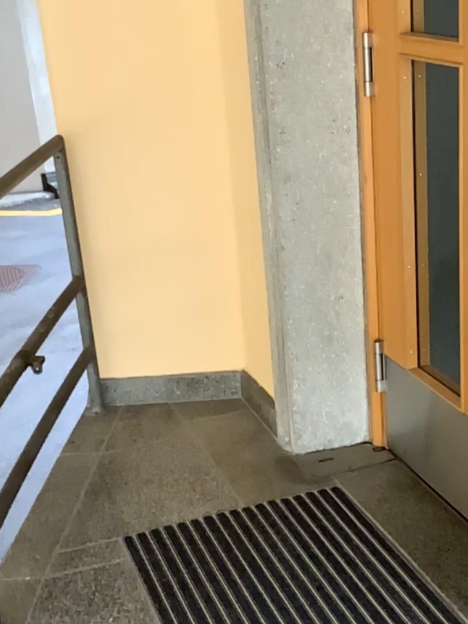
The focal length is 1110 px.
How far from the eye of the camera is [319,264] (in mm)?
3162

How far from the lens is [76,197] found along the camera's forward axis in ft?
12.0

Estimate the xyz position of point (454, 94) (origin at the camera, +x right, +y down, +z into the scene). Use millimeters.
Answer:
(511, -503, 2585)

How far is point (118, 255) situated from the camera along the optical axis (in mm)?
3766

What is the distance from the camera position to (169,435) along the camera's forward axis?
3.61 meters

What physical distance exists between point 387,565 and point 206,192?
1.45 metres

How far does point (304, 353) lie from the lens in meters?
3.26

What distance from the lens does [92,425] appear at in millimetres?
3723

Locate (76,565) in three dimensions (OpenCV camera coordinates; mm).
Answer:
(-414, 666, 2896)

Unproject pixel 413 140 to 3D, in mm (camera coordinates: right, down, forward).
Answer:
(465, -442, 2888)

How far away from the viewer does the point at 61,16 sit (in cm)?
351

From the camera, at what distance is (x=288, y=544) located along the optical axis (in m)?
2.88

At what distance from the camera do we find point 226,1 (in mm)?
3390
